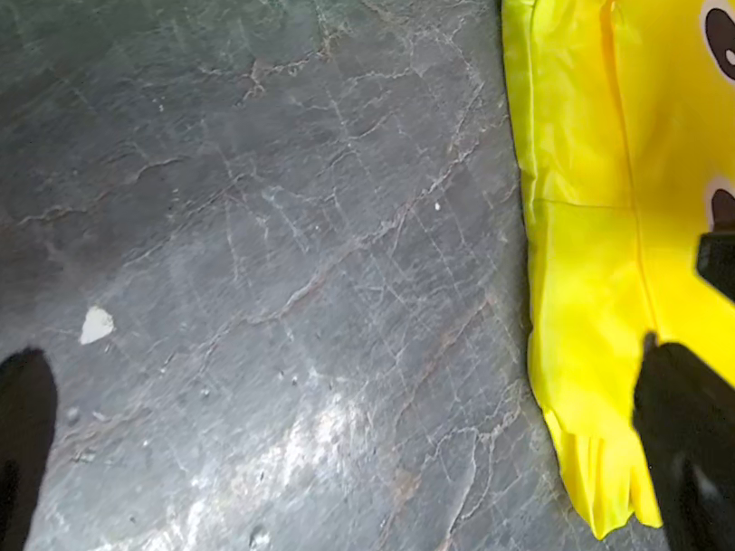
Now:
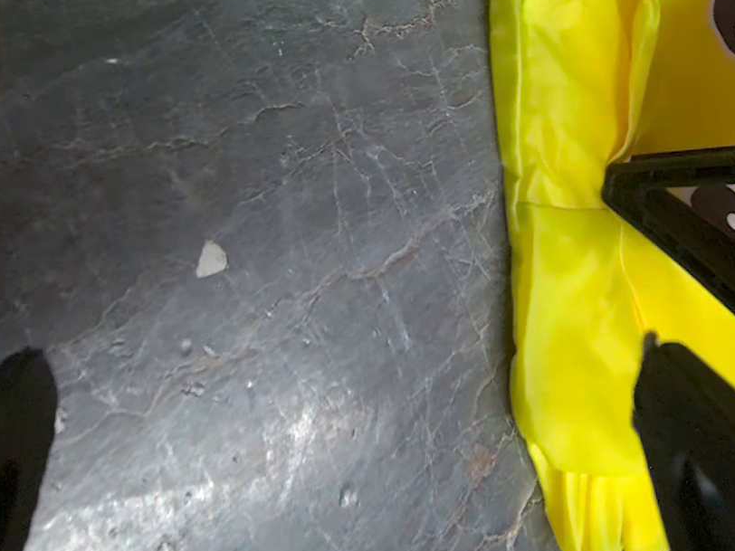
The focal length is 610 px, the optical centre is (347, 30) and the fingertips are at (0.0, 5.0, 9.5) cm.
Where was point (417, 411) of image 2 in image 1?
[330, 444]
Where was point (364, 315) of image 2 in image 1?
[267, 357]
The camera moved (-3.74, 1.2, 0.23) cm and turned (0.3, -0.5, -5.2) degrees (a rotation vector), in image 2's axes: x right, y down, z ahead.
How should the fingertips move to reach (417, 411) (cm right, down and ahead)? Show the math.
Same point in image 1: (330, 444)
Lens distortion: small
With the camera's turn undone = (330, 444) rotated by (-0.3, 0.5, 5.2) degrees = (298, 445)
Shift in x = 298 - 417 = -119 px
Pixels from centre = 298 - 347 = -49 px
Depth = (focal length * move right - pixels from centre * move ahead) / shift = (610 * (-3.74) - (-49) * 0.23) / (-119) = (-2281.4 - (-11.27)) / (-119) = -2270.13 / (-119) = 19.1 cm
Right of the camera ~ 2.2 cm
Down from the camera ~ 11.2 cm
Offset = (right, down, depth) - fingertips = (2.2, 11.2, 19.1) - (0.0, 5.0, 9.5) = (2.2, 6.2, 9.6) cm
Between the fingers? no
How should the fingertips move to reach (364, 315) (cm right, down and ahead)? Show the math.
Same point in image 1: (267, 357)
Lens distortion: small
With the camera's turn undone = (267, 357) rotated by (-0.3, 0.5, 5.2) degrees = (243, 352)
Shift in x = 243 - 364 = -121 px
Pixels from centre = 243 - 347 = -104 px
Depth = (focal length * move right - pixels from centre * move ahead) / shift = (610 * (-3.74) - (-104) * 0.23) / (-121) = (-2281.4 - (-23.92)) / (-121) = -2257.48 / (-121) = 18.7 cm
Right of the camera ~ 0.5 cm
Down from the camera ~ 8.2 cm
Offset = (right, down, depth) - fingertips = (0.5, 8.2, 18.7) - (0.0, 5.0, 9.5) = (0.5, 3.2, 9.2) cm
Between the fingers? no
